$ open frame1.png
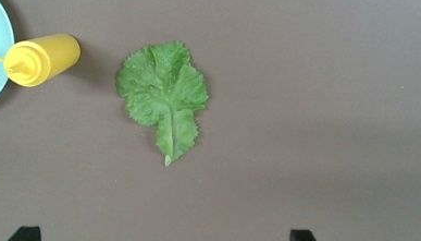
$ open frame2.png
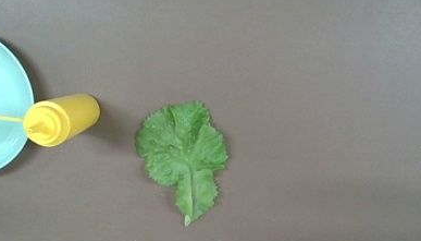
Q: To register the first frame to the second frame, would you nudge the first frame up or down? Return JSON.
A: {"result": "down"}
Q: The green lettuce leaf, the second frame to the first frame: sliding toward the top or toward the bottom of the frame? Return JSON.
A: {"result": "toward the top"}
